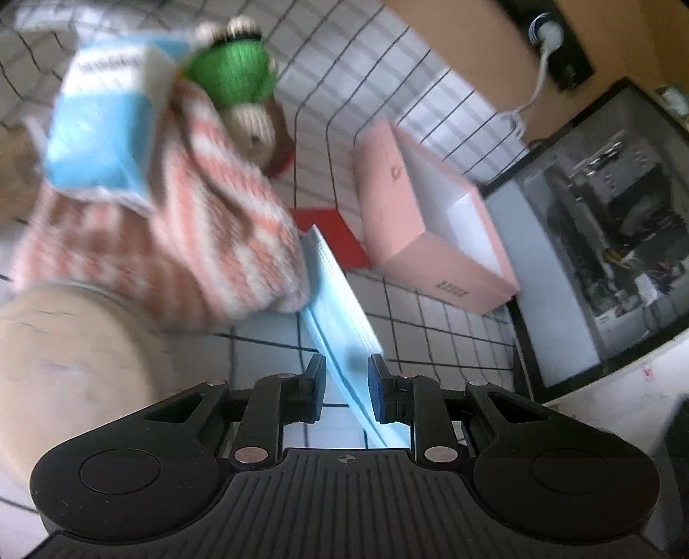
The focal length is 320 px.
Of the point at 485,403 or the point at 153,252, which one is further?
the point at 153,252

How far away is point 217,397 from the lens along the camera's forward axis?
0.266 feet

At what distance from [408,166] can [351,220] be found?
16.5cm

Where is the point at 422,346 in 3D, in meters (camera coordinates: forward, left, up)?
(0.307, -0.073, -0.059)

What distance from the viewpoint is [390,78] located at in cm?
36.2

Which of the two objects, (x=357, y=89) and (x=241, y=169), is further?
(x=357, y=89)

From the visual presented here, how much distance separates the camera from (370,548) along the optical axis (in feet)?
0.12

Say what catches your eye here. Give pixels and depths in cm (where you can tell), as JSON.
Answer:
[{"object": "open pink box", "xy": [431, 215]}, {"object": "green hat", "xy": [246, 86], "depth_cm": 16.2}, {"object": "computer case", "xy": [603, 241], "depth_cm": 31.4}, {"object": "light blue face mask", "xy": [340, 310]}]

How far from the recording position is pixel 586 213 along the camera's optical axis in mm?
337

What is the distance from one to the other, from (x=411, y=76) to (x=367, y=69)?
0.07 m

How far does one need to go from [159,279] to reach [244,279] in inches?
1.79

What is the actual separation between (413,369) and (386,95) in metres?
0.35

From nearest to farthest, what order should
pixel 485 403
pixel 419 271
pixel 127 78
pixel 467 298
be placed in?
pixel 485 403 → pixel 127 78 → pixel 419 271 → pixel 467 298

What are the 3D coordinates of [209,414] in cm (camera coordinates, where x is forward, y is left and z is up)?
(7.2, 3.5, -3.3)

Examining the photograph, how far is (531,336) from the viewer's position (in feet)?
1.23

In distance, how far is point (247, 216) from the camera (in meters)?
0.17

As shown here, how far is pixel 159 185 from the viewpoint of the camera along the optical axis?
0.14 metres

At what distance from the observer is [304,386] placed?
105 millimetres
